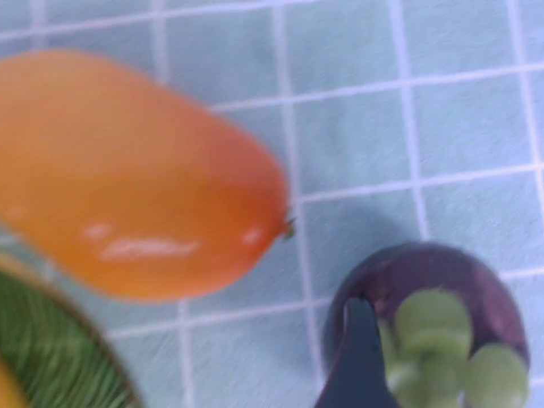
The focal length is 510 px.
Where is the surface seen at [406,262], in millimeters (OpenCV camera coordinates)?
(43, 19, 162)

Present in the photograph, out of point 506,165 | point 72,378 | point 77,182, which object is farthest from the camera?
point 506,165

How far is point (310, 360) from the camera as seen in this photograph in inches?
7.80

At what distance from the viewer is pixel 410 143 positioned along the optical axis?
20.9 centimetres

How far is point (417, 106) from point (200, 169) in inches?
3.97

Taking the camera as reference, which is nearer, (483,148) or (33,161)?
(33,161)

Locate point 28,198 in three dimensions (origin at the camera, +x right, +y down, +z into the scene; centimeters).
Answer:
(-7.8, -0.2, 16.7)

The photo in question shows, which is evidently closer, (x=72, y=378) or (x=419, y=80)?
(x=72, y=378)

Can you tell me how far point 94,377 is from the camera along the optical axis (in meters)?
0.188

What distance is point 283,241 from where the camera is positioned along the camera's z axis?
0.204 metres

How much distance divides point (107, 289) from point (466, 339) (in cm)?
11.0

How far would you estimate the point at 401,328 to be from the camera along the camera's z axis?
0.146 m

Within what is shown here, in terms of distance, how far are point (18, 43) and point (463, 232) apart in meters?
0.197

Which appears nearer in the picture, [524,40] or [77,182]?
[77,182]

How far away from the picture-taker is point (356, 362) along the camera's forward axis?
8.5cm

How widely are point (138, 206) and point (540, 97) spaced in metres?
0.166

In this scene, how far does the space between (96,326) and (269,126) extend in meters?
0.104

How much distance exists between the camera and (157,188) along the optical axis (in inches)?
6.32

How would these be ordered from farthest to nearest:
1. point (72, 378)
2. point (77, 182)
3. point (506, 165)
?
1. point (506, 165)
2. point (72, 378)
3. point (77, 182)

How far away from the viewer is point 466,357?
14.3 cm

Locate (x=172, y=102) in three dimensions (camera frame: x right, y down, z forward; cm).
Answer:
(-3.1, -3.2, 16.5)

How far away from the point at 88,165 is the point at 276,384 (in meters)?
0.106

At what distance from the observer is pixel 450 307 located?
147 mm
